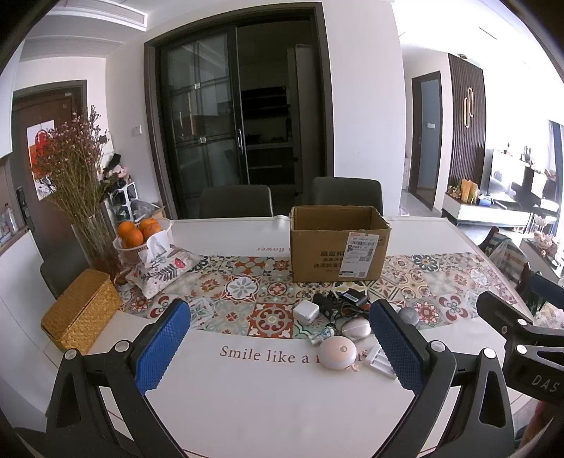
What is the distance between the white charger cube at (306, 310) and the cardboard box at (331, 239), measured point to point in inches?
Looks like 6.6 in.
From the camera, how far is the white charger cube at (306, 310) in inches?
17.1 in.
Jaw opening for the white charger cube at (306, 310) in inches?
That'd be about 2.0 in.
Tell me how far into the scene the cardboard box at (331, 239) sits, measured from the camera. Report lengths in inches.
Its depth is about 18.7 in.
